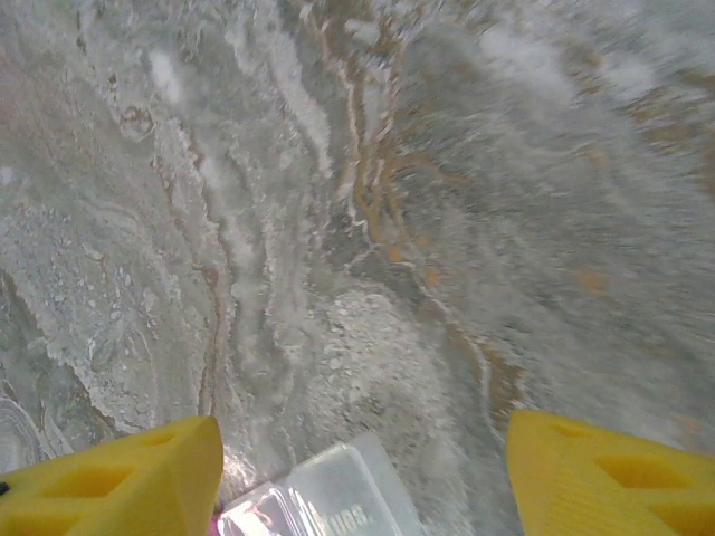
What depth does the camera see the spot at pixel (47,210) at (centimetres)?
22.1 cm
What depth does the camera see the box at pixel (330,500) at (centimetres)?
15.4 cm
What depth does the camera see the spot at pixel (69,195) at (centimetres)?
21.6 cm
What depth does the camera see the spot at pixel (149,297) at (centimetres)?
19.2 cm
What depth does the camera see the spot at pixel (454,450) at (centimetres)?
14.1 cm
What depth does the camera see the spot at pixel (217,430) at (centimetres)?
9.3 cm
